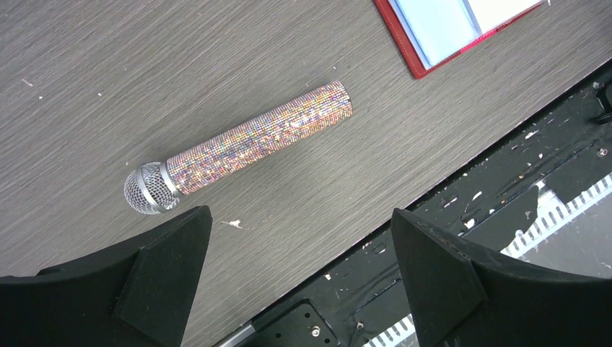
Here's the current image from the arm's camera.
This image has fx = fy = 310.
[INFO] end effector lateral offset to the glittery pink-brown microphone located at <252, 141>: Left by 4.6 cm.
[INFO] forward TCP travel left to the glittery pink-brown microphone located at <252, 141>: 12.9 cm.
